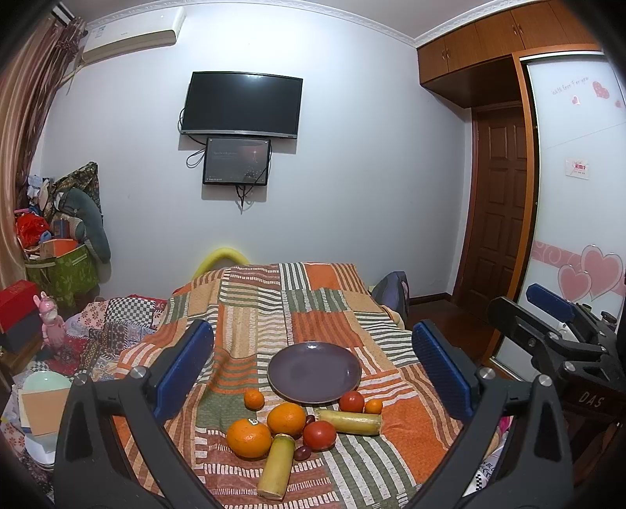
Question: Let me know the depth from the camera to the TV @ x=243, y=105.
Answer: Around 1.22 metres.

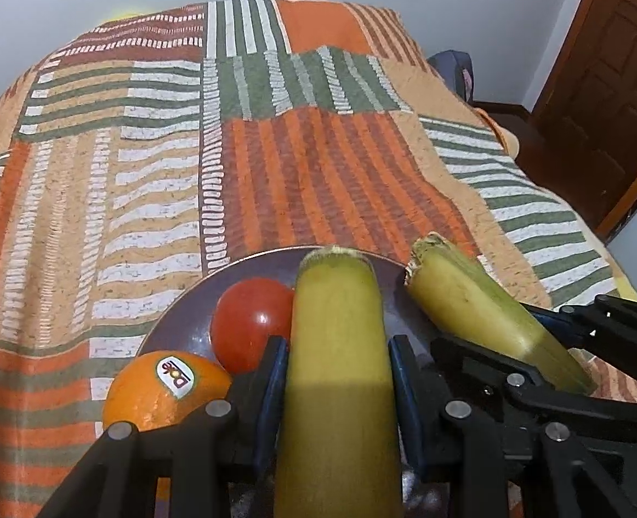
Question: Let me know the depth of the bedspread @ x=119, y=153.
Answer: Around 0.24 metres.

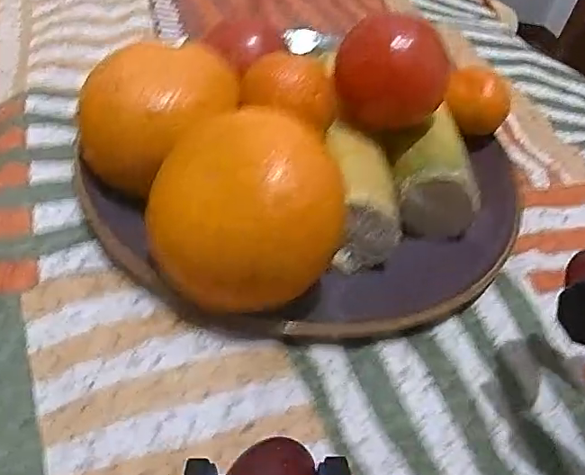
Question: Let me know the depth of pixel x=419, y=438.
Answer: Around 0.16 metres.

